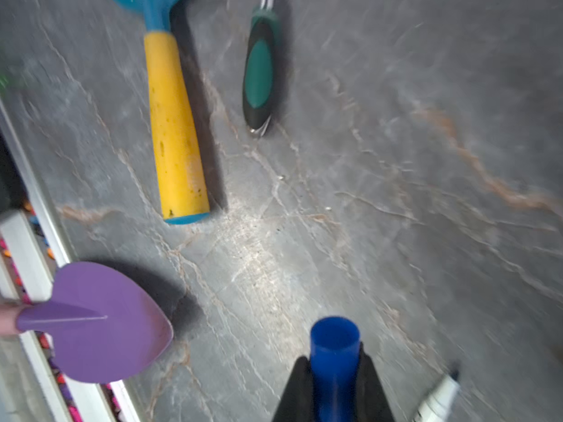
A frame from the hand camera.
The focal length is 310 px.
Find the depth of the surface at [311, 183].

18.3 cm

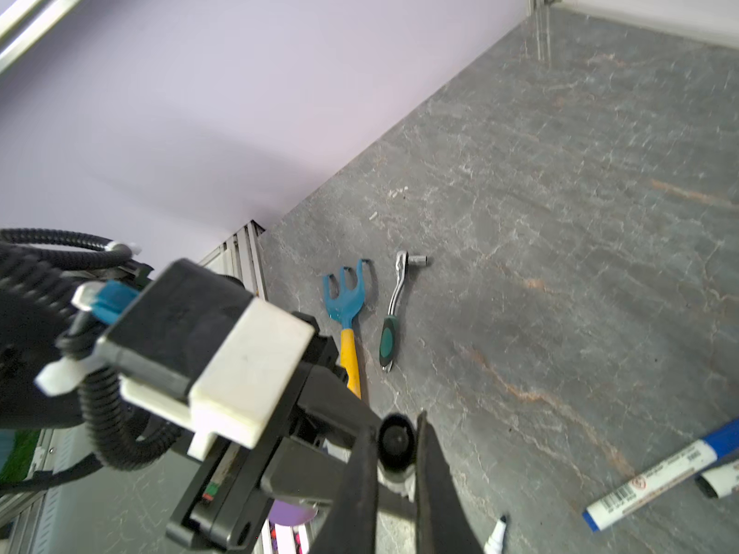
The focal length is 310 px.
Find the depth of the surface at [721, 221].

27.1 cm

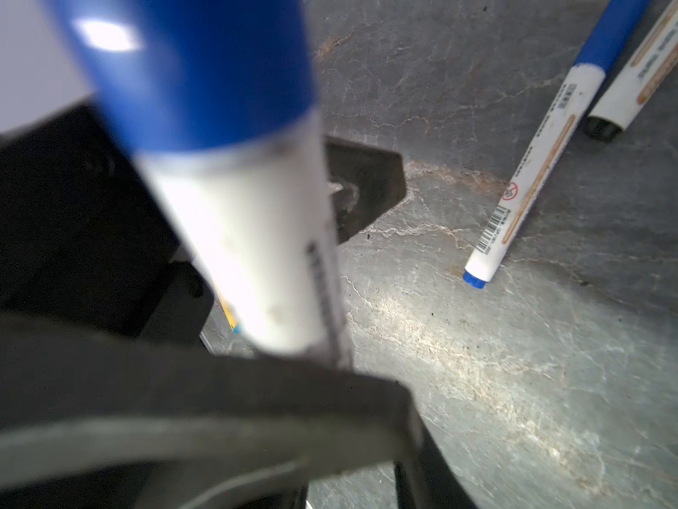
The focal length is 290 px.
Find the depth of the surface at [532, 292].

14.1 cm

